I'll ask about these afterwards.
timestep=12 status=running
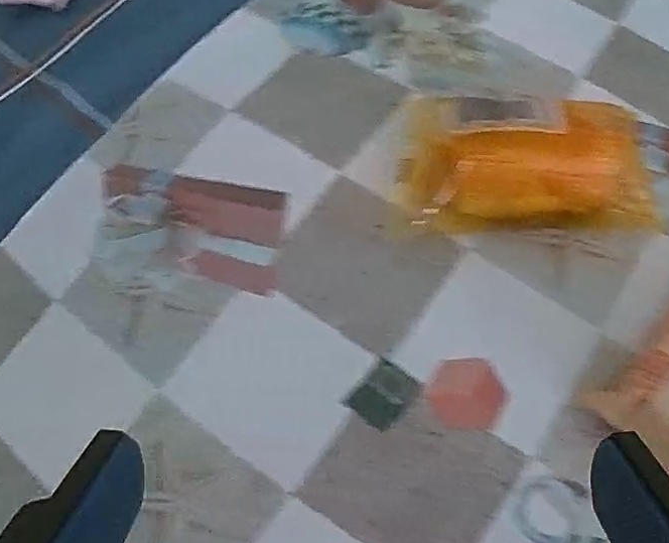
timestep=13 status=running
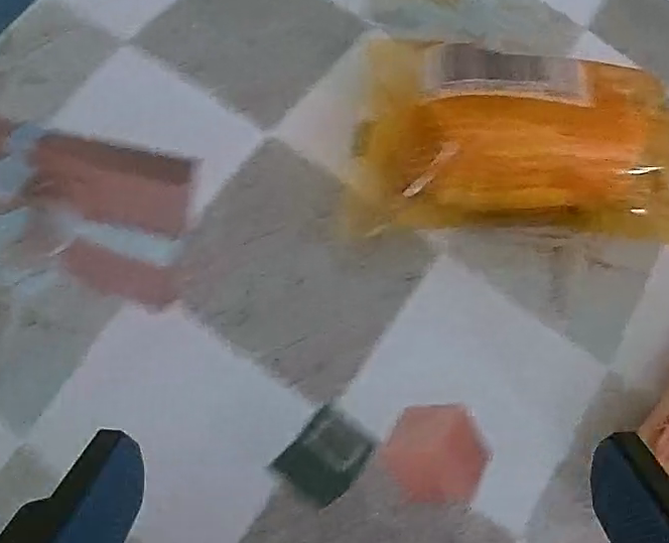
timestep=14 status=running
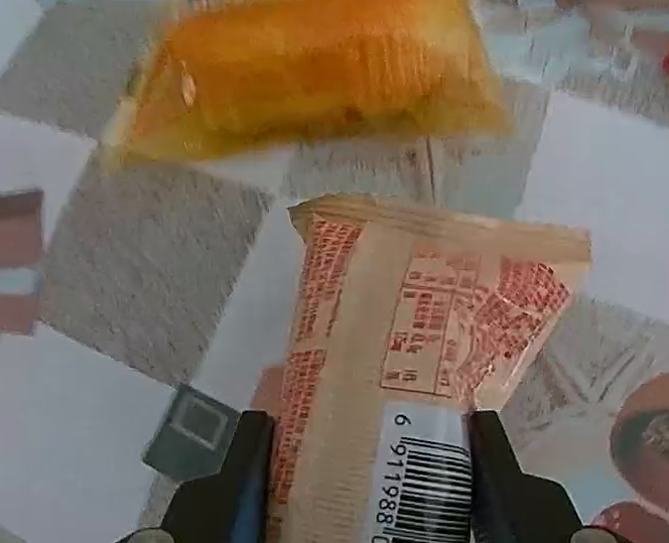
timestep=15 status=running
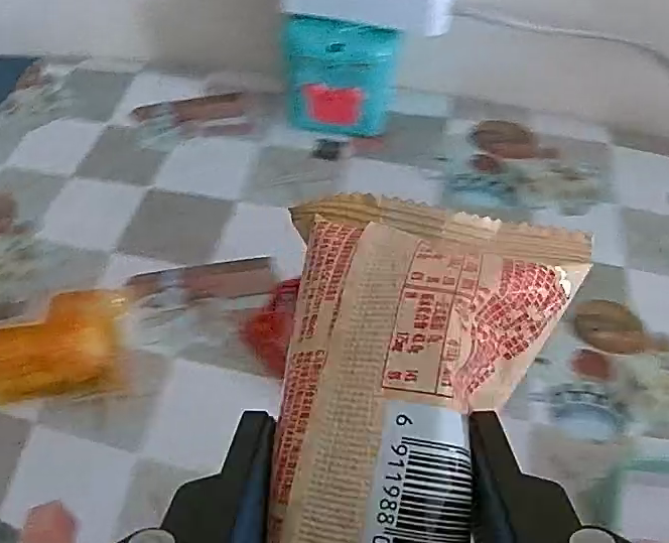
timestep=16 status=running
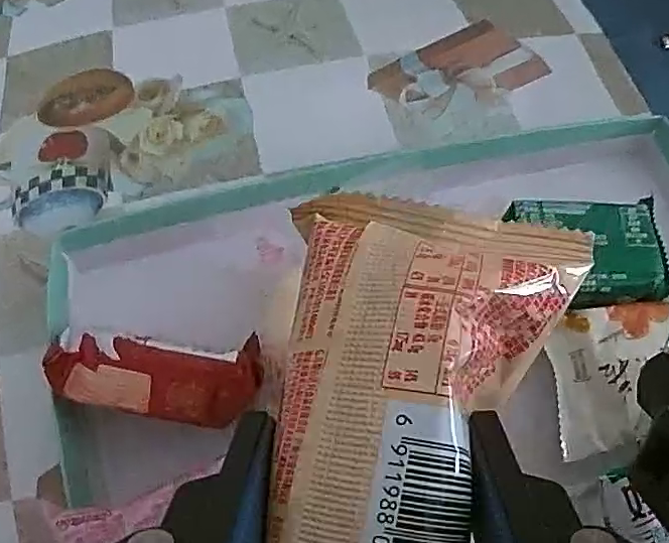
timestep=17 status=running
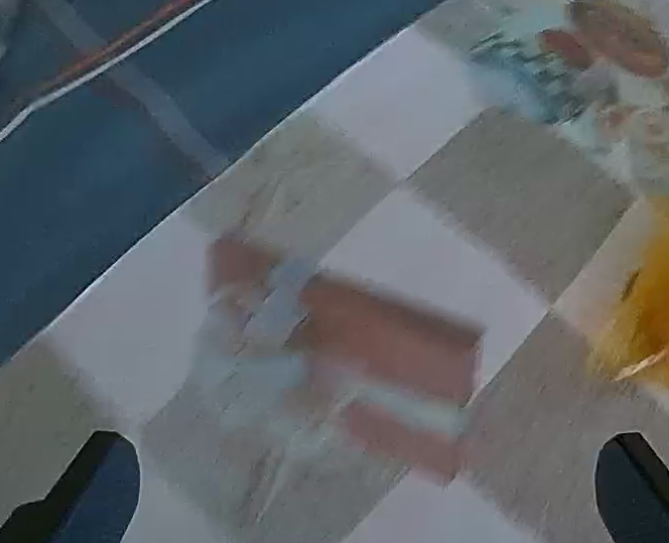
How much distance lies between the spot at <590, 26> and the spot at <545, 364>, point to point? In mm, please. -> 158 millimetres
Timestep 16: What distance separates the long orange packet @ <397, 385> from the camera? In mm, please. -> 105 millimetres
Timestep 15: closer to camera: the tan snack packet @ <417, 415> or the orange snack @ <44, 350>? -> The tan snack packet
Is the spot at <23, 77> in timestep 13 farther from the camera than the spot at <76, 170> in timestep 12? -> No
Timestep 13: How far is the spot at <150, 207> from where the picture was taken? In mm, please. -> 184 millimetres
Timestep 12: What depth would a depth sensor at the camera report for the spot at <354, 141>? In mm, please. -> 281 millimetres
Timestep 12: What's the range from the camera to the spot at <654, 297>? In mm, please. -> 239 millimetres
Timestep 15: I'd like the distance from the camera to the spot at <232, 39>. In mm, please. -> 481 millimetres
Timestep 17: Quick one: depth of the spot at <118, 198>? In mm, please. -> 209 millimetres
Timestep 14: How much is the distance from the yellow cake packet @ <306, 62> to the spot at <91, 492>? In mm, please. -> 127 millimetres
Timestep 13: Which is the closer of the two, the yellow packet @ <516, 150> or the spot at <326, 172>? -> The yellow packet @ <516, 150>
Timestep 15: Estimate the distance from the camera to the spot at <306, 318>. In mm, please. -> 116 millimetres
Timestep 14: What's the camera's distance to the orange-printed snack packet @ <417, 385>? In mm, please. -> 104 millimetres
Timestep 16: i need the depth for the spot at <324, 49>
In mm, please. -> 314 millimetres
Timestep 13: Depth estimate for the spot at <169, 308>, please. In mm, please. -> 174 millimetres
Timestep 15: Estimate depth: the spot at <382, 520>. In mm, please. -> 96 millimetres
